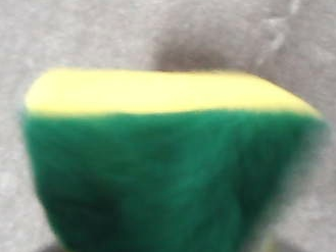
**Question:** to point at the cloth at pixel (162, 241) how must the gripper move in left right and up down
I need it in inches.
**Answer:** Left: 0.1 inches; up: 0.2 inches.

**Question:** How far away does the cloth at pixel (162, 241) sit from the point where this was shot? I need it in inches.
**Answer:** ~5.0 inches.

